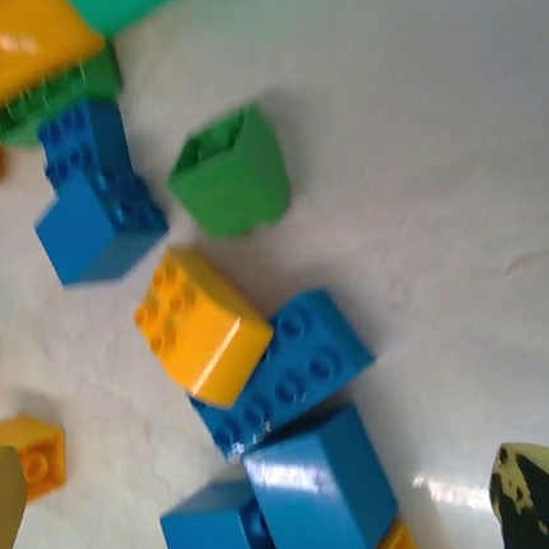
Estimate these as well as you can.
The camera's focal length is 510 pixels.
> If a gripper meant to grasp the rightmost of the blue brick at 315,355 or the yellow brick at 205,331 in the image slipped onto the other one, which did it end up grasping? Answer in JSON.
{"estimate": "the yellow brick"}
> Camera's view: is leftward or rightward the way to push the yellow brick at 205,331 so it ends up touching the blue brick at 315,355? Answer in JSON.
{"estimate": "rightward"}
